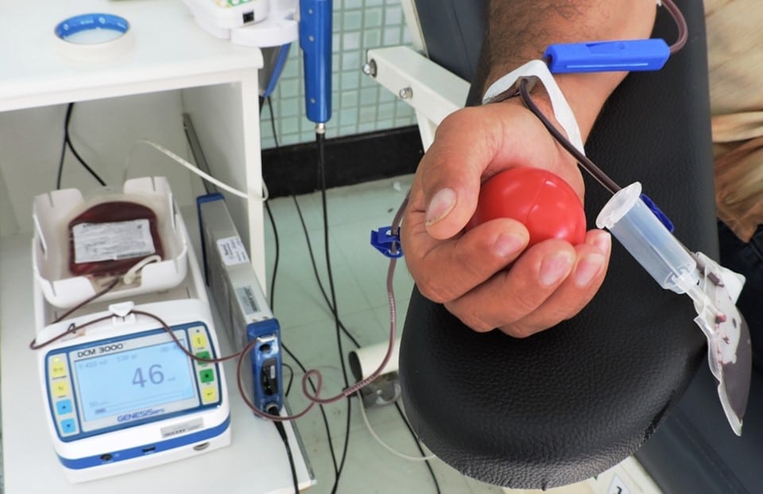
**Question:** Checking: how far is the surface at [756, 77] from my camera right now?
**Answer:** 1138 millimeters.

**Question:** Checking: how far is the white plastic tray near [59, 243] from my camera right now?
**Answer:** 1317 millimeters.

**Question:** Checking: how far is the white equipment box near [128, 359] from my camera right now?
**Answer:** 1157 millimeters.

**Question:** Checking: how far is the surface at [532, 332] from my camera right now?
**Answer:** 898 millimeters.

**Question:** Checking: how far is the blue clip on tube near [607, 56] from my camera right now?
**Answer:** 958 millimeters.

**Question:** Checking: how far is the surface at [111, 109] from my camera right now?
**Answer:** 1584 millimeters.

